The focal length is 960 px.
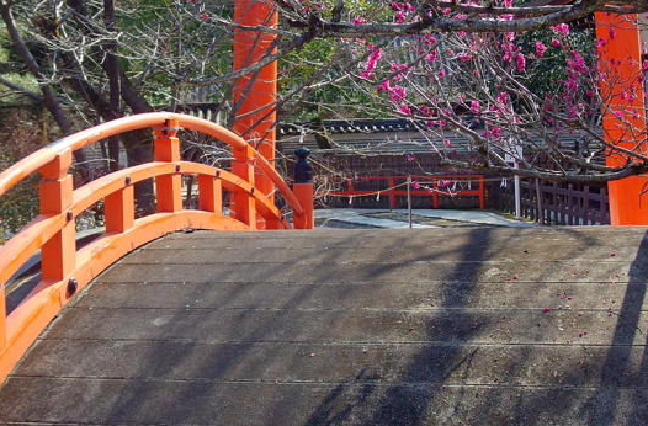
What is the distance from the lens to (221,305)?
496 cm

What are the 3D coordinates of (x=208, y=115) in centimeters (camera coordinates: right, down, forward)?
(-134, -116, 1146)

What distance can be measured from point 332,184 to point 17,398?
10.5 meters

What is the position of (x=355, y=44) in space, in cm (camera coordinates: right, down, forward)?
(20, -105, 598)

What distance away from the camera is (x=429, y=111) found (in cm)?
551

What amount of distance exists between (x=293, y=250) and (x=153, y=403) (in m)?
1.71

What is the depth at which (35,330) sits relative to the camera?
476 centimetres

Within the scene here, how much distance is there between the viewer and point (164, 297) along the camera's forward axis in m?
5.13

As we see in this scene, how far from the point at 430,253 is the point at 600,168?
1.83m

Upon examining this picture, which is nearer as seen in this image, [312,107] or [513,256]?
[513,256]

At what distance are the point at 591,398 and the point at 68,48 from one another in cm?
596

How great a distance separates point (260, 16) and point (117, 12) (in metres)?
1.90

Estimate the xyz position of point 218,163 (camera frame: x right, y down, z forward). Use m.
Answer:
(-1.09, -0.53, 10.30)

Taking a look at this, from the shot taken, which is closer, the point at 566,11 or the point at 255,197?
the point at 566,11

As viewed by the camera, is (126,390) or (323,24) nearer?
(323,24)

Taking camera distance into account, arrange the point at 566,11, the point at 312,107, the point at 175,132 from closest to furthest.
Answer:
the point at 566,11 → the point at 175,132 → the point at 312,107

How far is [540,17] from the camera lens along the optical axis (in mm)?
2644

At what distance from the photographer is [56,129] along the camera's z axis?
1485 centimetres

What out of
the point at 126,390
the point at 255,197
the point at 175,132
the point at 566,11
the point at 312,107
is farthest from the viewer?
the point at 312,107

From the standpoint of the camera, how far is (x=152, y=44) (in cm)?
985

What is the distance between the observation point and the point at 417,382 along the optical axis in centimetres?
400

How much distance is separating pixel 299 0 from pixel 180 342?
168 cm

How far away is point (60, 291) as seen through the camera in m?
4.99
